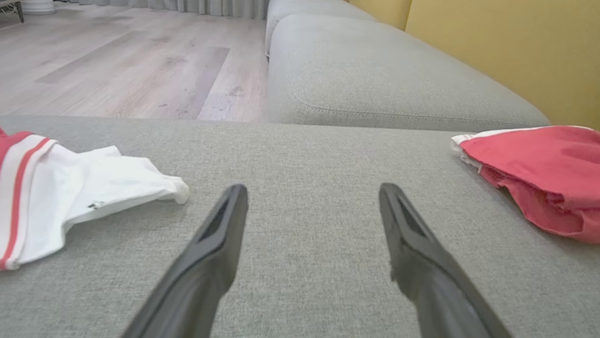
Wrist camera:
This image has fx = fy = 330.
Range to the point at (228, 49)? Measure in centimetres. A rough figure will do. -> 220 centimetres.
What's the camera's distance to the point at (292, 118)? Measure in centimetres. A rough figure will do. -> 60 centimetres.
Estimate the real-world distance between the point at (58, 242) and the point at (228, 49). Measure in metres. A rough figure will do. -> 2.20 metres.
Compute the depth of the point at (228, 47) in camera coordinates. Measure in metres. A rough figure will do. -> 2.23 metres.
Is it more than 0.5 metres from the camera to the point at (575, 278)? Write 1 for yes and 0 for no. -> 0
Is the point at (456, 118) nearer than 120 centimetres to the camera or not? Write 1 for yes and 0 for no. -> 1
